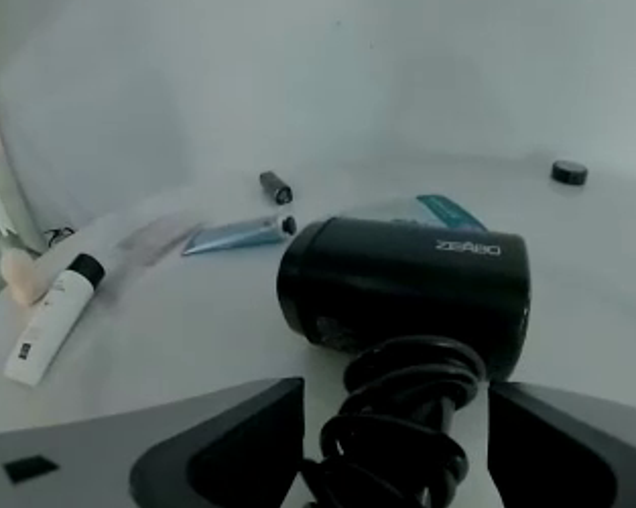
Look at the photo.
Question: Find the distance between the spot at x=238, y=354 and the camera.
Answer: 197 millimeters.

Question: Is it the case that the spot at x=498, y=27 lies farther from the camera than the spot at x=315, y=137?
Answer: No.

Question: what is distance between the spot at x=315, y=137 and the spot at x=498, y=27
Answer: 350 millimeters.

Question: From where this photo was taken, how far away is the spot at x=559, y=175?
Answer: 336 millimeters.

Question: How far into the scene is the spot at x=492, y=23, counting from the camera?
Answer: 305 millimeters.

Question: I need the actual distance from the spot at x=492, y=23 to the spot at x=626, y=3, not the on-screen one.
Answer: 196 millimeters.

